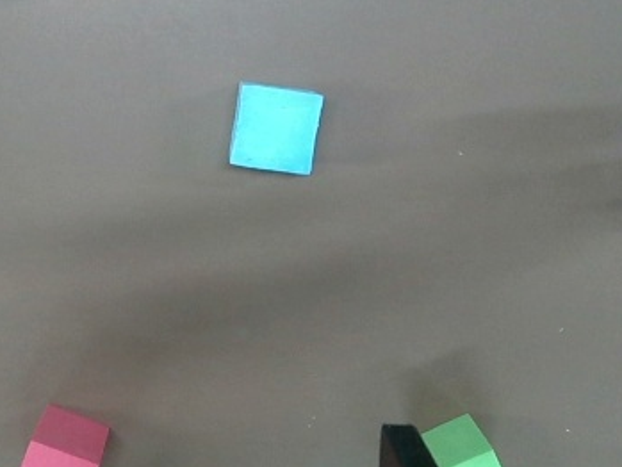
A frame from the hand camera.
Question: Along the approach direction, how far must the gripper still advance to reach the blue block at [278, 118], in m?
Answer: 0.350 m

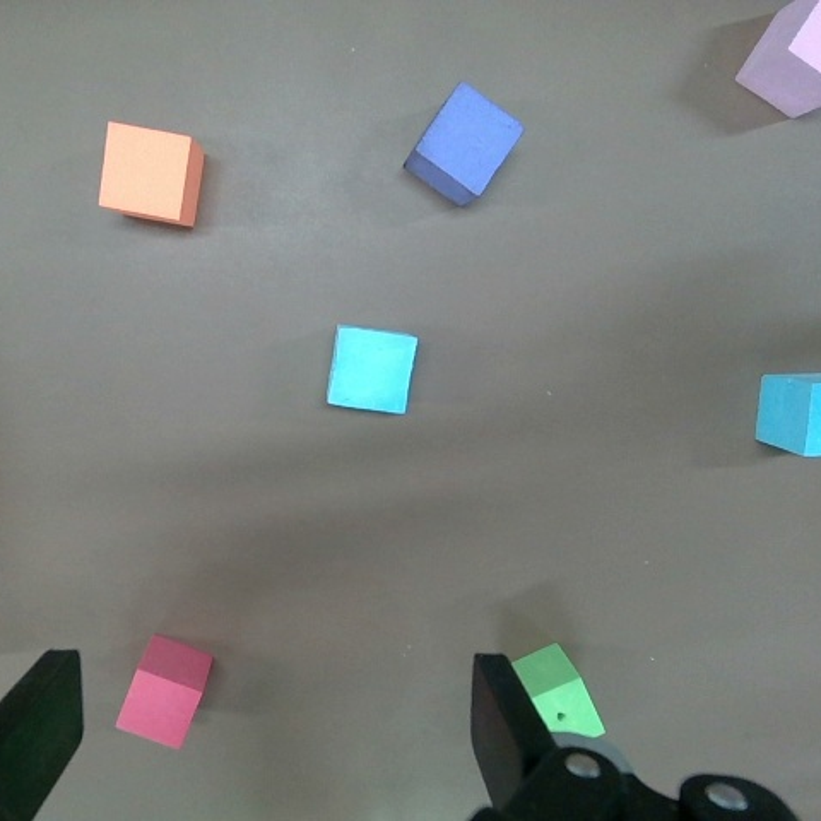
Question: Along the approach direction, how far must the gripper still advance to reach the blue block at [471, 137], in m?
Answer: 0.333 m

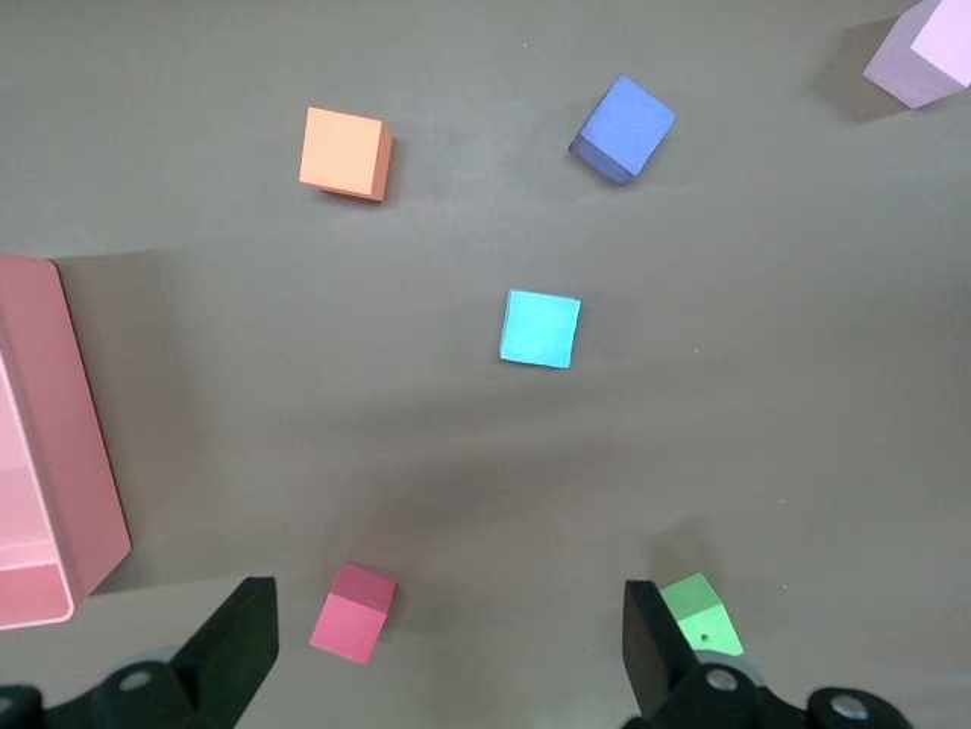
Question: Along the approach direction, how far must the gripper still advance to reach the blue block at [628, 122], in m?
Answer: 0.334 m

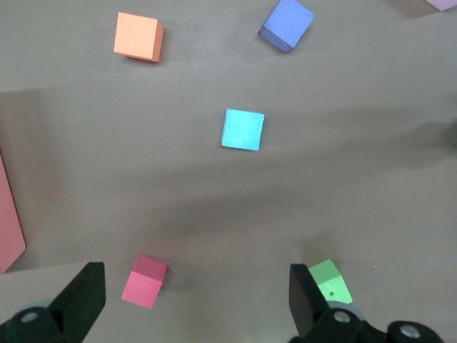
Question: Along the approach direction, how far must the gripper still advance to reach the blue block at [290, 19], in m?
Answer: 0.333 m

